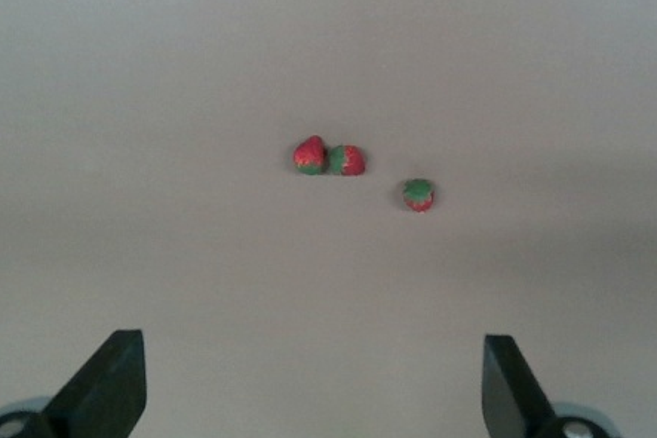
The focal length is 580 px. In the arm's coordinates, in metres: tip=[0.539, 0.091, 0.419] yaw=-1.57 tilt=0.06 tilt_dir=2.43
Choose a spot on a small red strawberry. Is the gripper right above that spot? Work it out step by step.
Small red strawberry: at (312, 152)
Going straight down, the gripper lands at: (357, 129)
Offset right in the image: about -0.044 m
Offset up in the image: about -0.019 m
Image right, in the arm's axes = (cos(yaw), sin(yaw)) = (cos(-1.57), sin(-1.57)) = (0.001, -1.000)
Image up, in the arm's axes = (-sin(yaw), cos(yaw)) = (1.000, 0.001)
Move = offset right * image right + offset up * image up = -0.044 * (0.001, -1.000) + (-0.019) * (1.000, 0.001) = (-0.019, 0.044) m
New position = tip + move = (0.539, 0.091) + (-0.019, 0.044) = (0.520, 0.135) m
Length of the move = sqrt((-0.019)^2 + 0.044^2) = 0.048 m
Lined up (within 0.02 m)? 0.048 >= 0.02, so no
